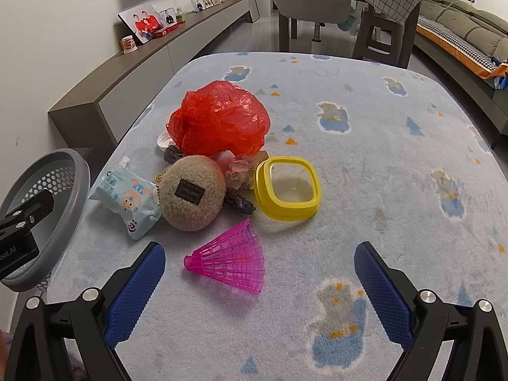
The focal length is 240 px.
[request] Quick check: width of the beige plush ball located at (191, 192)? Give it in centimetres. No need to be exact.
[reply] roughly 6 centimetres
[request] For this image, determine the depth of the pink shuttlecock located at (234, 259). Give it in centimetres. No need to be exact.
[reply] Estimated at 20 centimetres.
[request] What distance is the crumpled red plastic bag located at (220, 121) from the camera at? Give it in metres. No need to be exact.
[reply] Depth: 0.22 metres.
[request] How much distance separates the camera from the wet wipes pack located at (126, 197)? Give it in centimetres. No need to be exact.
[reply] About 22 centimetres.
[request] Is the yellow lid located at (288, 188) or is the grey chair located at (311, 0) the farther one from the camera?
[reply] The grey chair is the farther one.
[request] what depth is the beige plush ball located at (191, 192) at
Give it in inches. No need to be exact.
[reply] It's 8 inches away.
